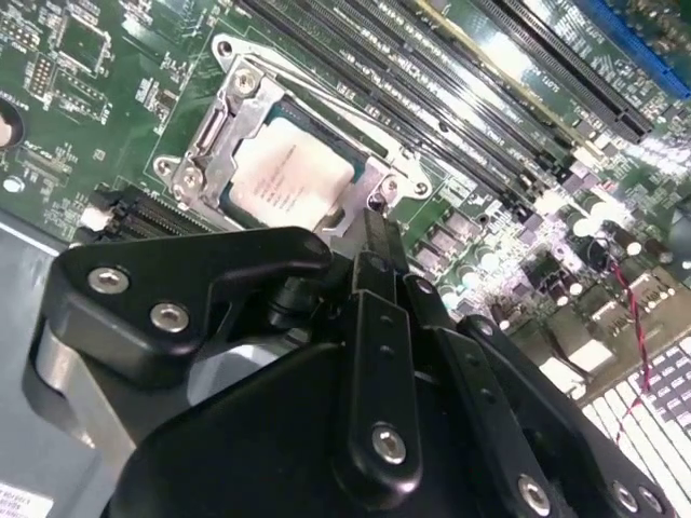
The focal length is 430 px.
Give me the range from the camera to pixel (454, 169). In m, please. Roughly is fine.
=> About 0.18 m from the camera.
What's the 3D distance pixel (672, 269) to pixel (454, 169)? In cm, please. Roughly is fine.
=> They're about 11 cm apart.
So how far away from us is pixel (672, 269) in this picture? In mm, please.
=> 188 mm.
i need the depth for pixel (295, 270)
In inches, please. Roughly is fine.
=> Estimated at 4 in.
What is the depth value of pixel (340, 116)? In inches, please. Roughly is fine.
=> Roughly 7 in from the viewpoint.
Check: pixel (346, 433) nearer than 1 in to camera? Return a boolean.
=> False
